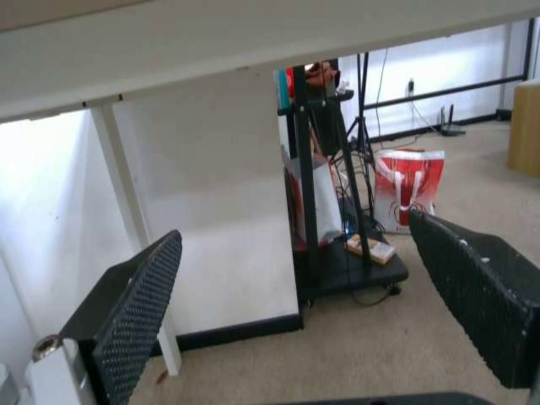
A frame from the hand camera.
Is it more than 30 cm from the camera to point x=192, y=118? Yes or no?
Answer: Yes
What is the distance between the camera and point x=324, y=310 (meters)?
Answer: The range from the camera to point x=324, y=310 is 1.055 m.
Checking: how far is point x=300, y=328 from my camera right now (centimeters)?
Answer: Looking through the camera, point x=300, y=328 is about 99.8 cm away.
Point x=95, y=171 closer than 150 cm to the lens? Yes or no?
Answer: Yes
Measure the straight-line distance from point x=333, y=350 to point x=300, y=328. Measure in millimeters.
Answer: Taking depth into account, point x=333, y=350 and point x=300, y=328 are 140 mm apart.
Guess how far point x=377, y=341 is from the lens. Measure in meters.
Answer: Measured from the camera, point x=377, y=341 is 0.904 m away.
